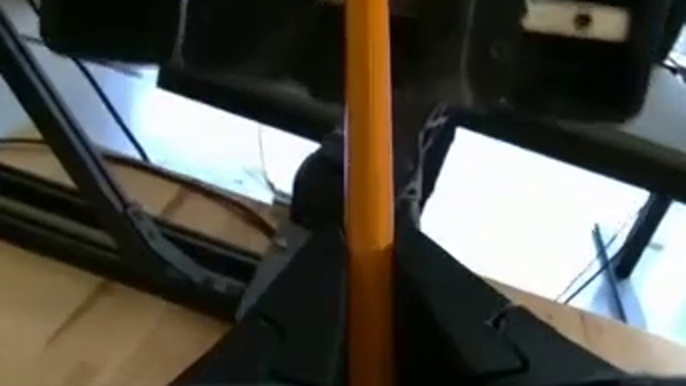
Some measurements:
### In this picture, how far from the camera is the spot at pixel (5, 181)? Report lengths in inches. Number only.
21.1

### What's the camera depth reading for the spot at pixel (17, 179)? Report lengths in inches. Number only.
21.3

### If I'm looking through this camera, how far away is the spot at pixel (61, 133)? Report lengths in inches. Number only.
17.8

